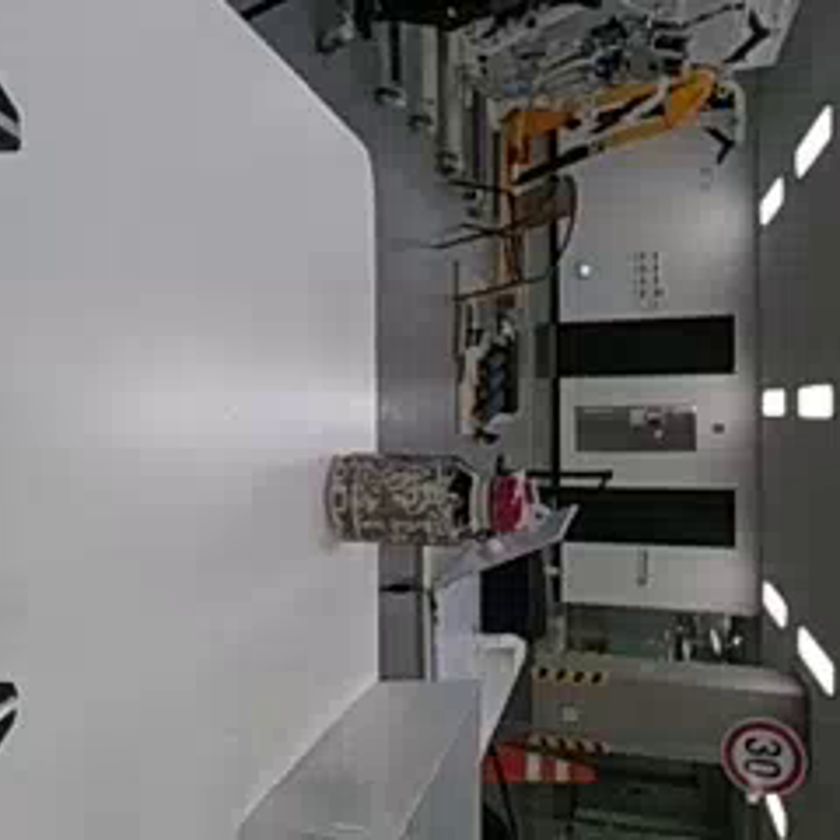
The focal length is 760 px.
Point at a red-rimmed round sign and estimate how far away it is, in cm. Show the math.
Location: (768, 761)
Edges: (764, 719), (764, 792)
Apparent size = 792 - 719 = 73 px
Physical size ≈ 43.3 cm
Depth = focal length · physical size / apparent size = 760 · 43.3 / 73 = 450.8 cm
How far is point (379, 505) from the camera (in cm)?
52.4
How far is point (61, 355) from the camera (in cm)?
28.7
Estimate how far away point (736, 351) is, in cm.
728.7
